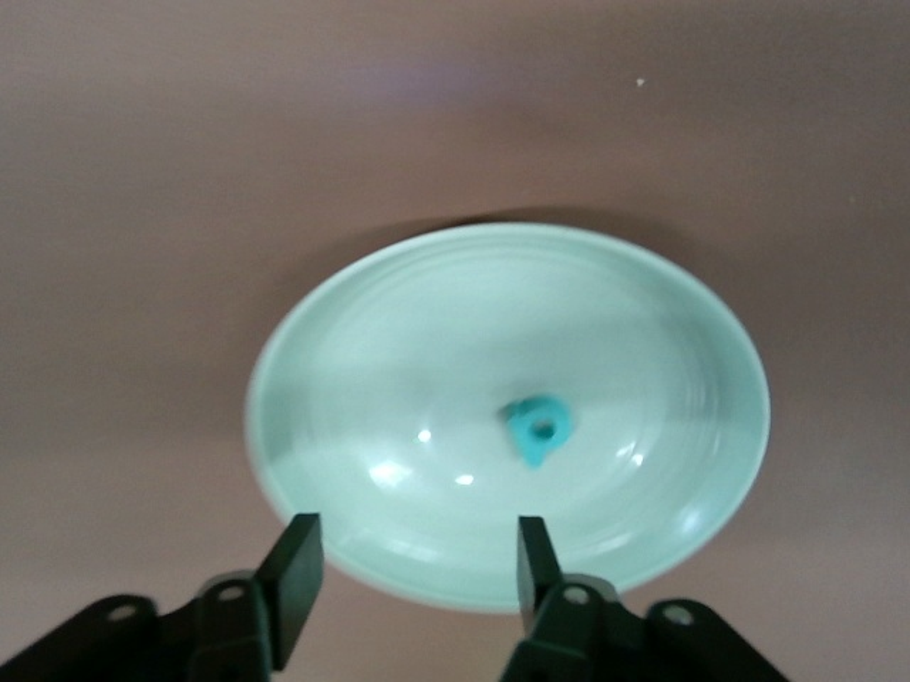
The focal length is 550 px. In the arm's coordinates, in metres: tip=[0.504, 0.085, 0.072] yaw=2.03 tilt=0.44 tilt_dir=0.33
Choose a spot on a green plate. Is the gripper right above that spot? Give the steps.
Green plate: at (357, 357)
Going straight down, the gripper lands at: (440, 393)
Offset right in the image: about -0.032 m
Offset up in the image: about 0.018 m
Image right, in the arm's axes = (cos(yaw), sin(yaw)) = (cos(2.03), sin(2.03)) = (-0.443, 0.896)
Image up, in the arm's axes = (-sin(yaw), cos(yaw)) = (-0.896, -0.443)
Move = offset right * image right + offset up * image up = -0.032 * (-0.443, 0.896) + 0.018 * (-0.896, -0.443) = (-0.002, -0.037) m
Target = tip + move = (0.504, 0.085) + (-0.002, -0.037) = (0.502, 0.048) m
Distance to move = sqrt((-0.002)^2 + (-0.037)^2) = 0.037 m
Lined up (within 0.02 m)? 0.037 >= 0.02, so no
